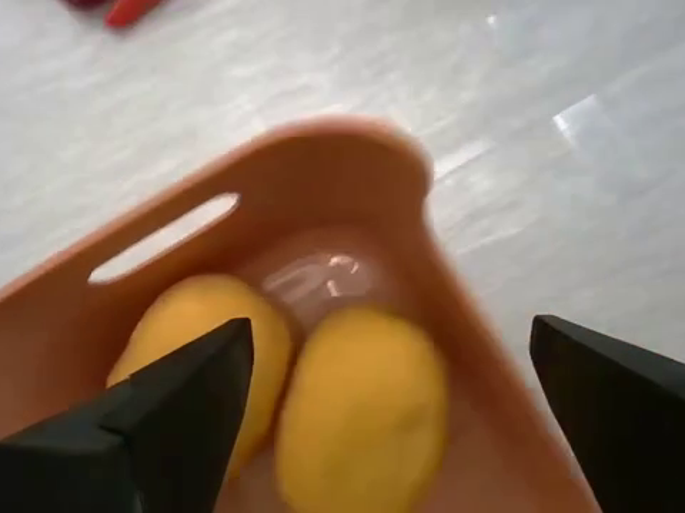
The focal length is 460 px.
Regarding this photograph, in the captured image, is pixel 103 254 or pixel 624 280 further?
pixel 624 280

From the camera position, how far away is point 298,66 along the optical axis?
20.2 cm

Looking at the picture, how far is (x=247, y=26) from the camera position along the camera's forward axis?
20.4 centimetres

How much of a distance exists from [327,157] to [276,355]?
65mm

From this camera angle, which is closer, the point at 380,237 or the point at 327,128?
the point at 327,128

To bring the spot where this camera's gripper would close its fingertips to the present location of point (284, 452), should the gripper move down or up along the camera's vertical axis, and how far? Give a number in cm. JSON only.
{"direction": "down", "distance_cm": 4.0}

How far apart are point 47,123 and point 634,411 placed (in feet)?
0.756

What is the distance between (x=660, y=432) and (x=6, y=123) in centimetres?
24.8

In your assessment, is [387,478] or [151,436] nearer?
[151,436]

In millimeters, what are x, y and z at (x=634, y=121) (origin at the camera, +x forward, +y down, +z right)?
(199, -59, 127)

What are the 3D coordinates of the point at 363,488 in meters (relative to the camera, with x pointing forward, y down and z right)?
(0.139, 0.070, 0.006)

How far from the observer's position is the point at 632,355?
0.079 metres

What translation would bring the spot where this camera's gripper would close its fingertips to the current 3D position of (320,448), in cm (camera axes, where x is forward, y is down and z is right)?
(2.6, 3.6, -1.7)

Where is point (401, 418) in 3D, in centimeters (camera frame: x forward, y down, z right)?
(13.5, 4.8, 1.7)

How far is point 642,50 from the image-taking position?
203mm

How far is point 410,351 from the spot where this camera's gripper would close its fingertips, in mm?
31

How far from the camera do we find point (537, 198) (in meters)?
0.196

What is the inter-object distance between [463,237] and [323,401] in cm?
9.6

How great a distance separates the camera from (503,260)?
0.193 metres

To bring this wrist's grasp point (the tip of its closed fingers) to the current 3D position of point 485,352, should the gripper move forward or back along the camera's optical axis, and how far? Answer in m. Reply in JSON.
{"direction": "forward", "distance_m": 0.033}

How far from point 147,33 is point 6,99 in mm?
67

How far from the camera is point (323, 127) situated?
0.115m

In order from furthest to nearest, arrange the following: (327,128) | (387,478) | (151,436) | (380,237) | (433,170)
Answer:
(433,170), (380,237), (387,478), (327,128), (151,436)

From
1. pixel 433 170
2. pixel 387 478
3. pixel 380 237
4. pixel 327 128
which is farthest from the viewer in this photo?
pixel 433 170

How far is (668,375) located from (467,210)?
0.427ft

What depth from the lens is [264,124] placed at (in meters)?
0.199

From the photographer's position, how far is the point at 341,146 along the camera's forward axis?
121 millimetres
